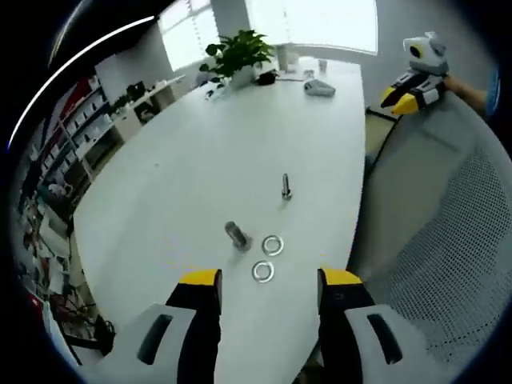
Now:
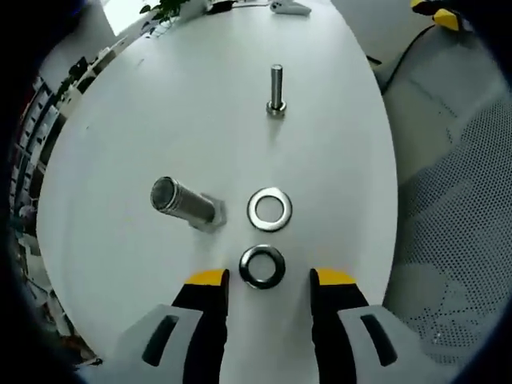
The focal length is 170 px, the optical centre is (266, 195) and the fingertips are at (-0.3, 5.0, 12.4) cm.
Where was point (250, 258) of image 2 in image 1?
[257, 269]
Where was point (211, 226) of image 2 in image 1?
[243, 249]
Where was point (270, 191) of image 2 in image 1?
[275, 238]
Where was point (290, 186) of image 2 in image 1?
[288, 238]
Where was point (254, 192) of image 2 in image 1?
[267, 236]
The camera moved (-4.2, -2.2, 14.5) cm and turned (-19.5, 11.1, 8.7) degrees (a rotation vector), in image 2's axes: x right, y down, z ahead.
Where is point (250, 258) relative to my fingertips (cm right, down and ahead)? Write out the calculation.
Same point in image 1: (257, 269)
Lens distortion: too large to triangulate
Estimated depth ≈ 13.1 cm
Right of the camera ≈ -1.3 cm
Down from the camera ≈ 5.1 cm
Offset = (right, down, depth) − fingertips = (-1.3, 5.1, 13.1) − (-0.3, 5.0, 12.4) = (-1.0, 0.1, 0.7) cm
Between the fingers? maybe
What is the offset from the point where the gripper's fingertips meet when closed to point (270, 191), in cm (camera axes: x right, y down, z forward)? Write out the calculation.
Same point in image 1: (275, 238)
Lens distortion: small
Without the rotation = (275, 238) rotated by (19.5, -11.1, -8.7) degrees = (244, 180)
Parallax in x = 244 − 270 = -26 px
Pixels from centre = 244 − 266 = -22 px
Depth = (focal length × move right − pixels from centre × move ahead) ÷ parallax = (170 × (-4.2) − (-22) × 14.5) ÷ (-26) = (-714 − (-319)) ÷ (-26) = -395 ÷ (-26) = 15.2 cm
Right of the camera = (x − centre x) × depth ÷ focal length = (270 − 266) × 15.2 ÷ 170 = 0.4 cm
Down from the camera = (y − centre y) × depth ÷ focal length = (191 − 195) × 15.2 ÷ 170 = -0.4 cm
Offset = (right, down, depth) − fingertips = (0.4, -0.4, 15.2) − (-0.3, 5.0, 12.4) = (0.7, -5.4, 2.8) cm
Between the fingers? no
